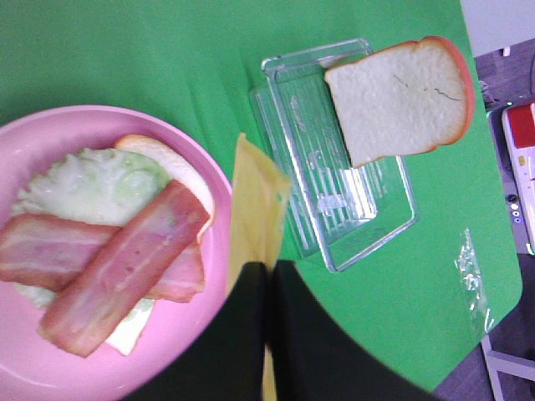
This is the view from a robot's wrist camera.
How wide should I open the fingers to get around the bacon at (x=84, y=313)?
(1) 87 millimeters
(2) 43 millimeters
2
the bread at (x=404, y=99) broader than 240 millimeters
(1) Yes
(2) No
2
i need the depth for the bread at (x=404, y=99)
(1) 692 millimeters
(2) 1260 millimeters
(3) 380 millimeters
3
